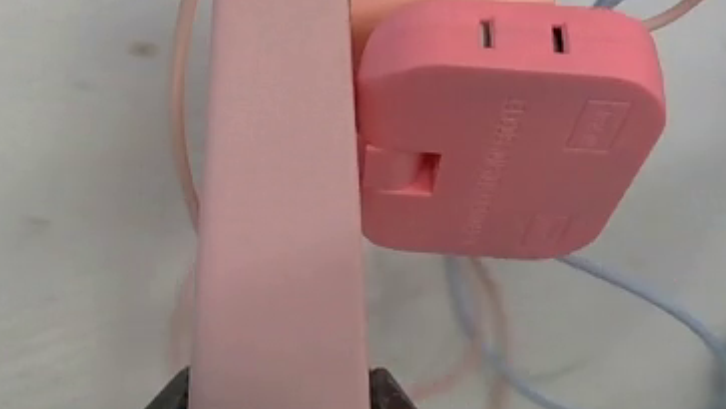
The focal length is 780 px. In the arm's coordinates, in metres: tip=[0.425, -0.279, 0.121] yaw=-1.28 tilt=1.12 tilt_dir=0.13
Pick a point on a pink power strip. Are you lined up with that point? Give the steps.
Pink power strip: at (275, 147)
Spot straight below the gripper: (290, 382)
Gap right in the image ≈ -0.009 m
Gap up in the image ≈ 0.038 m
Image right, in the arm's axes = (cos(yaw), sin(yaw)) = (cos(-1.28), sin(-1.28)) = (0.287, -0.958)
Image up, in the arm's axes = (-sin(yaw), cos(yaw)) = (0.958, 0.287)
Move = gap right × image right + gap up × image up = -0.009 × (0.287, -0.958) + 0.038 × (0.958, 0.287) = (0.034, 0.020) m
Target = tip + move = (0.425, -0.279) + (0.034, 0.020) = (0.459, -0.259) m
Length of the move = √(0.034² + 0.020²) = 0.039 m
Lined up (within 0.02 m)? 0.039 ≥ 0.02, so no
